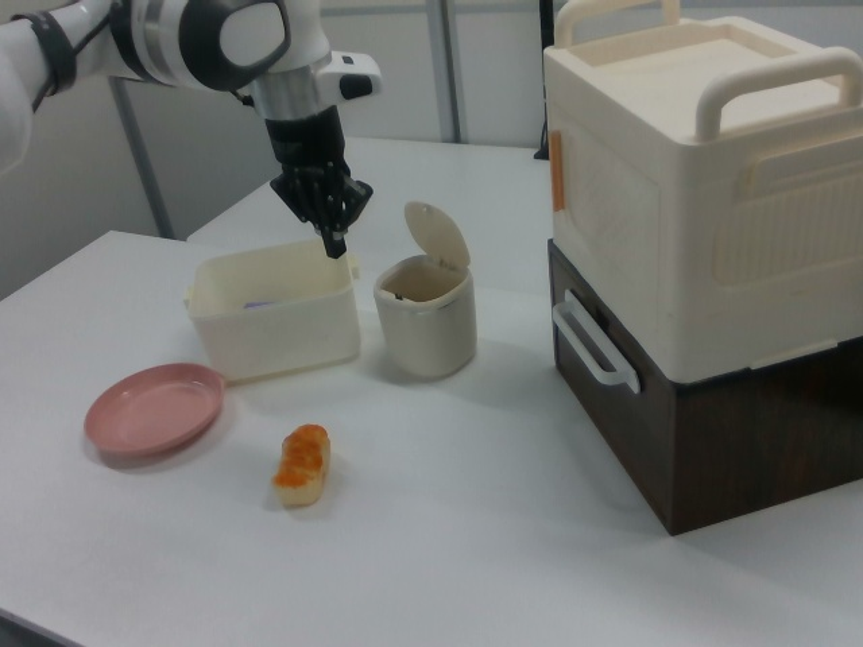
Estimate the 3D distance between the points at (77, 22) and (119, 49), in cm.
3.8
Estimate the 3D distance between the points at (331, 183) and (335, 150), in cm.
3.8
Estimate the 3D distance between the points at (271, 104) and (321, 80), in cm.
5.4
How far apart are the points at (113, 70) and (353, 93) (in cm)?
22.1
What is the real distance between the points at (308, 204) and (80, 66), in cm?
26.5
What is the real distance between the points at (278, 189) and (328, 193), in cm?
7.2
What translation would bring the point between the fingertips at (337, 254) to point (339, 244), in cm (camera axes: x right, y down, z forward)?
0.4, -0.9, -2.2
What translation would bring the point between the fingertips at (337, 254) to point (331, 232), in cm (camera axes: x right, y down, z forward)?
-0.4, -2.2, -2.9
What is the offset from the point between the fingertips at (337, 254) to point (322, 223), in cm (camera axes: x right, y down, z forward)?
-1.3, -3.2, -2.9
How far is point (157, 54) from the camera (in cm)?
69.5
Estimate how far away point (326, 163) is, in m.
0.85
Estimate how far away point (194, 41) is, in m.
0.67
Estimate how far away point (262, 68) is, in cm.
72.1
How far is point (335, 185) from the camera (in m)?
0.86
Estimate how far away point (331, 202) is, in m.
0.88
